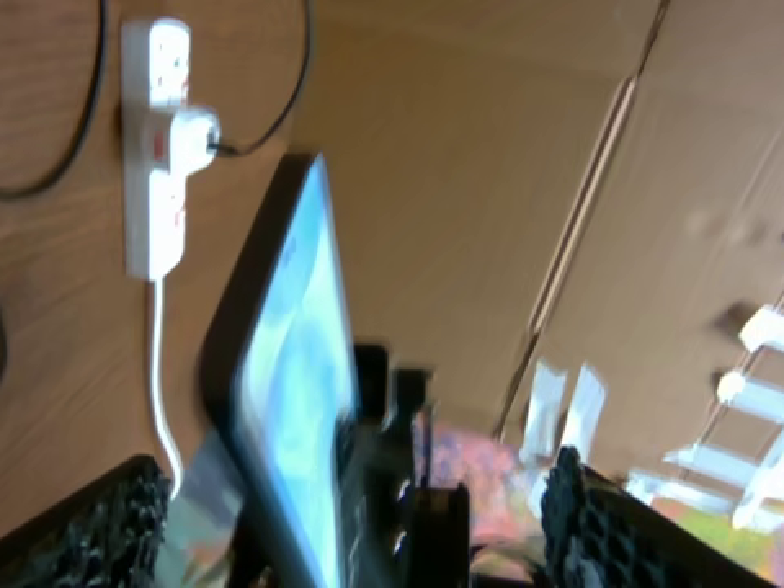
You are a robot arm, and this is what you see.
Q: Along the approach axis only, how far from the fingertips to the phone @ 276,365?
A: about 0.021 metres
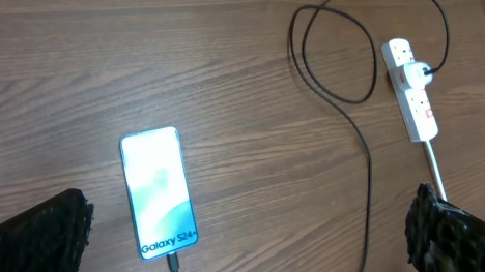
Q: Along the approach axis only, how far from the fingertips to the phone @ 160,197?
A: about 0.262 metres
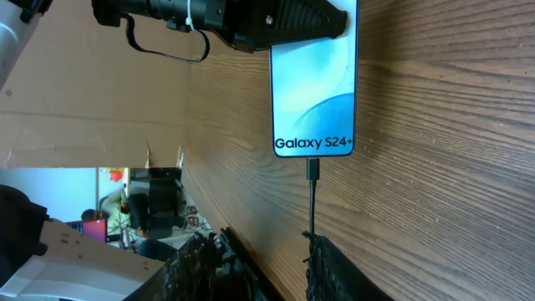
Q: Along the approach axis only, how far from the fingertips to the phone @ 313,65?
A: about 0.166 metres
